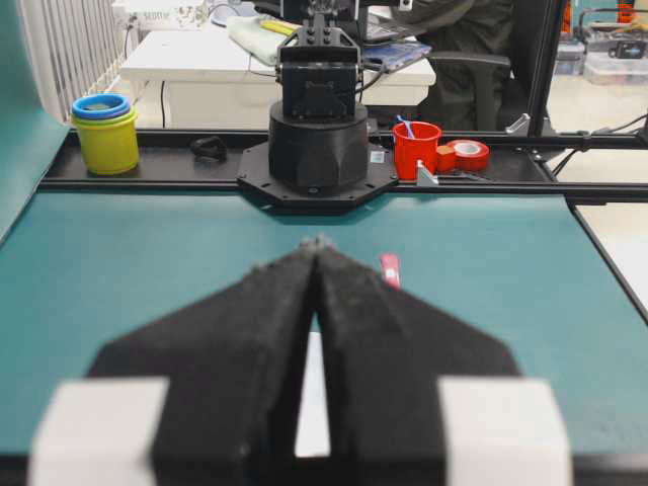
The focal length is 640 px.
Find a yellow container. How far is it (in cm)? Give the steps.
Location: (104, 135)
Opposite edges: (105, 120), (112, 175)
Span in the image = √((112 - 105)² + (175 - 120)²) = 55 px
Physical span ≈ 7.2 cm
Distance = focal length · physical span / span in the image = 640 · 7.2 / 55 = 83.8 cm
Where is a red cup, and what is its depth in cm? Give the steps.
Location: (417, 150)
Opposite edges: (394, 151), (436, 151)
Span in the image = 436 - 394 = 42 px
Physical span ≈ 5.5 cm
Distance = focal length · physical span / span in the image = 640 · 5.5 / 42 = 83.8 cm
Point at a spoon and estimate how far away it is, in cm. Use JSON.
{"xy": [391, 269], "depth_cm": 64.9}
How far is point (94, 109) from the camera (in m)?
0.840
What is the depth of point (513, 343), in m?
0.566
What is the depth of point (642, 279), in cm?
72.3
